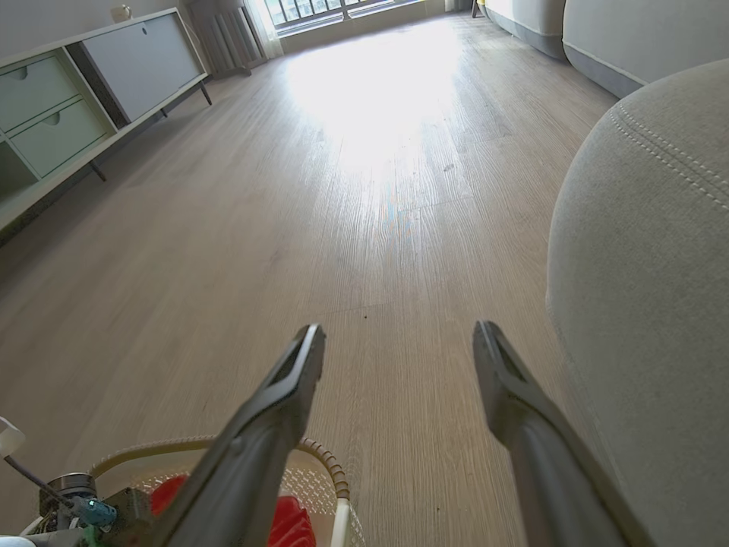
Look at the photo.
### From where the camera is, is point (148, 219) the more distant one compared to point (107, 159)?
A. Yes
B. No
B.

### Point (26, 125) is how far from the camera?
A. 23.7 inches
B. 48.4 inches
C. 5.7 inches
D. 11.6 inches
B.

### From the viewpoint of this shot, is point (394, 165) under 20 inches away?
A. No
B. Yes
A.

